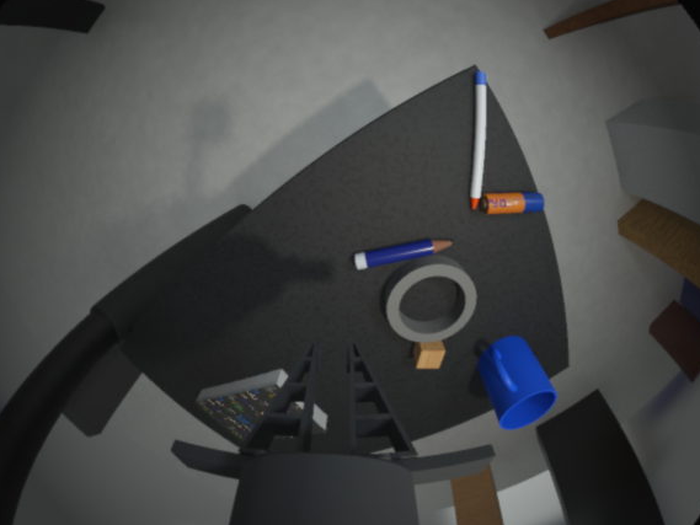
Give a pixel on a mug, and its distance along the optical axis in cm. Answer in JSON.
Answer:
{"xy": [523, 379], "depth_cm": 25.5}

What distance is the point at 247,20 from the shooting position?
671 millimetres

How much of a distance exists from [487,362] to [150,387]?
2428 mm

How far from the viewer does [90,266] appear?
1.153 meters

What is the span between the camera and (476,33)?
2.181 feet

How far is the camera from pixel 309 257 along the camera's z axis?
28.7 centimetres

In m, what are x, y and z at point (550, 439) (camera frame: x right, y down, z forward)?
(1.705, 1.454, 1.458)

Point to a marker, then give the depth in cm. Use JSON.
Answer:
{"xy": [400, 252], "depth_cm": 26.3}

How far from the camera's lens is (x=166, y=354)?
0.375 meters

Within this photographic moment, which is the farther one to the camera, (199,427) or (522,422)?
(199,427)

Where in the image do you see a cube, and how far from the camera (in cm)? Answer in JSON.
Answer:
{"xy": [428, 354], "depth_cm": 30.1}

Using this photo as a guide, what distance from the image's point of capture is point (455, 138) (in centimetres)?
22.8

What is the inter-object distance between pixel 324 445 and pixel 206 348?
0.317 meters

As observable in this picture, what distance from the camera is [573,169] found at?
0.841 m

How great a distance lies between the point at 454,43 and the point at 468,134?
2.820 ft

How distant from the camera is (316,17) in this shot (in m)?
0.678

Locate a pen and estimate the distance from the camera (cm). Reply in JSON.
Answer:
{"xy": [479, 138], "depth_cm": 21.7}

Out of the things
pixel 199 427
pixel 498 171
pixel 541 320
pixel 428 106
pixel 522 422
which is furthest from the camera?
pixel 199 427

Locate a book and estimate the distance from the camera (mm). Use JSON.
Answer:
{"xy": [250, 403], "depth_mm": 358}

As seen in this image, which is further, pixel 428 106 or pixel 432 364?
pixel 432 364

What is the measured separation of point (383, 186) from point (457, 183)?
75mm

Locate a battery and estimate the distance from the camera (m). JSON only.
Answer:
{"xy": [512, 203], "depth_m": 0.230}

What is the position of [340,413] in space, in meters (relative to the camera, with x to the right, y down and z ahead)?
(-0.015, 0.256, 0.406)
